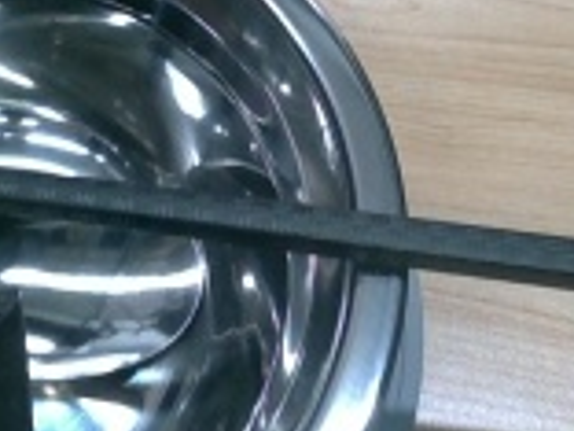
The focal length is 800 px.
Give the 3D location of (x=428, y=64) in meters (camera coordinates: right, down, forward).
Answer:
(0.032, -0.034, 0.187)

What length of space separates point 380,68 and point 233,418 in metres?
0.096

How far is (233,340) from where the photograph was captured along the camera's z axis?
13.0 centimetres

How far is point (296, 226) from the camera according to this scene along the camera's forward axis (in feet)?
0.353

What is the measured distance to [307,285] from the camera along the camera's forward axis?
11.5 centimetres

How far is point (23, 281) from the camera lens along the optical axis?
5.02 inches

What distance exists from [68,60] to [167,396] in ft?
0.210

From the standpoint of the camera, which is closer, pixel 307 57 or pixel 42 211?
pixel 42 211

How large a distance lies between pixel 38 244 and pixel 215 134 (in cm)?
3.5

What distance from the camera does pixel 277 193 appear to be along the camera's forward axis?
13.1 centimetres

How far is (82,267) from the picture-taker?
137mm

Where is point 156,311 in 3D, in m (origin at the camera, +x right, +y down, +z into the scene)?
(-0.022, 0.017, 0.136)

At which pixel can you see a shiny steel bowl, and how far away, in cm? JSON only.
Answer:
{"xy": [53, 145], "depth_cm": 15.0}

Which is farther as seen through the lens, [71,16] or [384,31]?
[384,31]

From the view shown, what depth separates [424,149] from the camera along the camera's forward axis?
0.176m

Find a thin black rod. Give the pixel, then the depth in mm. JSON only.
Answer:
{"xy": [270, 226], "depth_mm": 108}

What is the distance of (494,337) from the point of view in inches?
6.14

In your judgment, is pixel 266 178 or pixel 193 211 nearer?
pixel 193 211

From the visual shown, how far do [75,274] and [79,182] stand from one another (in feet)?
0.131
